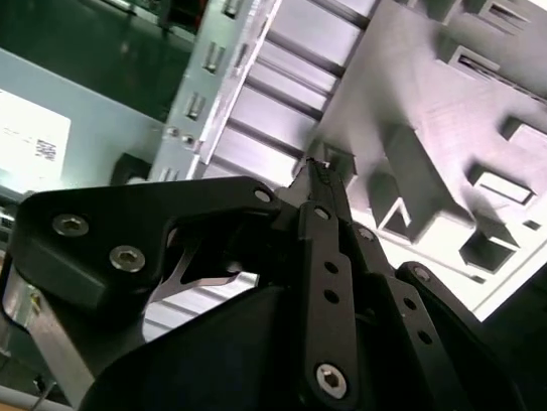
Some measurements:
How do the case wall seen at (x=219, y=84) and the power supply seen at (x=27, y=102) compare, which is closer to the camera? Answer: case wall
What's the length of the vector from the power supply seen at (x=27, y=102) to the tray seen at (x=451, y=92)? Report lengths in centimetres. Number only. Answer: 28.8
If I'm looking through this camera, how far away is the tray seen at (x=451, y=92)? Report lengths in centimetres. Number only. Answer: 31.3
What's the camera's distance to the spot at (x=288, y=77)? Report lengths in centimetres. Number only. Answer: 32.5
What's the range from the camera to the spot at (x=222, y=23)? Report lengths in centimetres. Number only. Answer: 14.9
